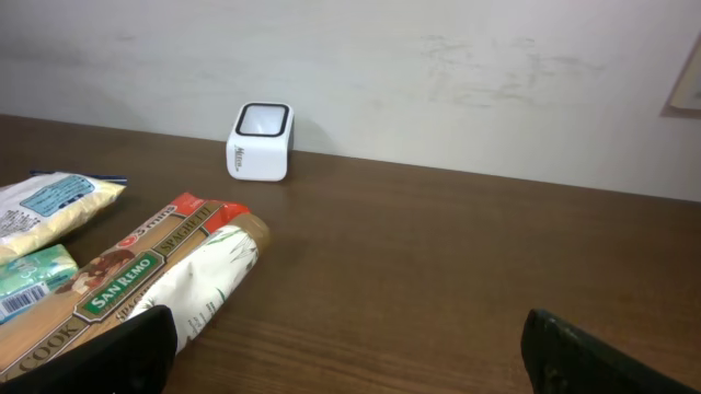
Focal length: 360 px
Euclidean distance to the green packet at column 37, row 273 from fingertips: 0.32 meters.
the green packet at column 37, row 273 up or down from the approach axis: Down.
